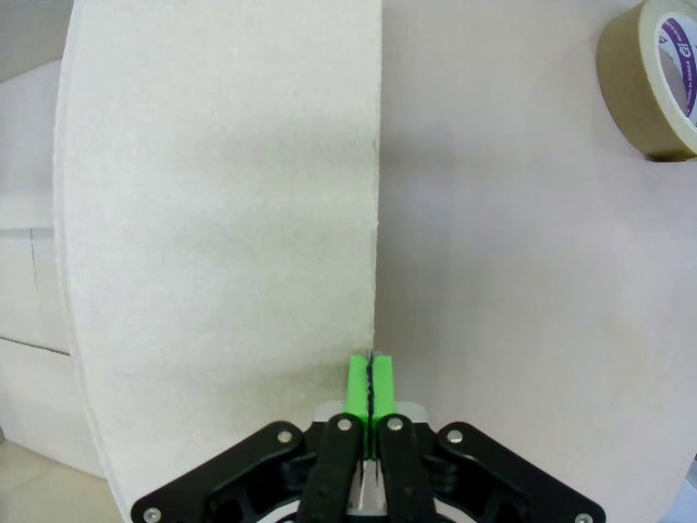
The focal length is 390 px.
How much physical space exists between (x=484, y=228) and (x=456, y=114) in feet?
0.220

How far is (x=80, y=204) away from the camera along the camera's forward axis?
11.3 centimetres

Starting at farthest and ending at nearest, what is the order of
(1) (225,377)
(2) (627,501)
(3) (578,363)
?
(2) (627,501)
(3) (578,363)
(1) (225,377)

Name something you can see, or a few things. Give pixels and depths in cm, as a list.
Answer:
- tape roll [653,82]: 14.7 cm

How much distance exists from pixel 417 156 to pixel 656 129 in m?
0.149

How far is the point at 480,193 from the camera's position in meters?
0.211

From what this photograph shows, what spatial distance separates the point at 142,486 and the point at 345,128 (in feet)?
0.575

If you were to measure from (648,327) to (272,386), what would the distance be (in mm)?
262

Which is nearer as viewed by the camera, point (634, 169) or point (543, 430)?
point (634, 169)

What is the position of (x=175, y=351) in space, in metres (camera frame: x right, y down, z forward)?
(-0.064, 0.029, 0.132)

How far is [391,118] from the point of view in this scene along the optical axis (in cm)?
20.5

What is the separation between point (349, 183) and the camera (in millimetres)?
128

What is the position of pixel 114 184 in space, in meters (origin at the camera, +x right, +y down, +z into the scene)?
(-0.080, -0.030, 0.115)

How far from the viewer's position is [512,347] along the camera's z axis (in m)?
0.229

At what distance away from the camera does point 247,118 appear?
11.8 cm

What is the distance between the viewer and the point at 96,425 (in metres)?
0.133

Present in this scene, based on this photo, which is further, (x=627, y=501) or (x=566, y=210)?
(x=627, y=501)

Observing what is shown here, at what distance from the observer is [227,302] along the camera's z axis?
0.430ft
